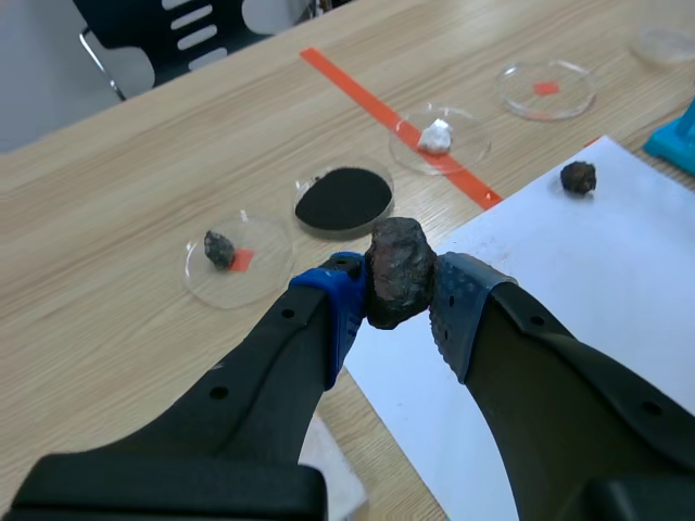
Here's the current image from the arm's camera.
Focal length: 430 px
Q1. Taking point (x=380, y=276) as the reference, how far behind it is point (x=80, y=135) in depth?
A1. 0.332 m

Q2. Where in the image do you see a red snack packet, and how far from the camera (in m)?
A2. not in the image

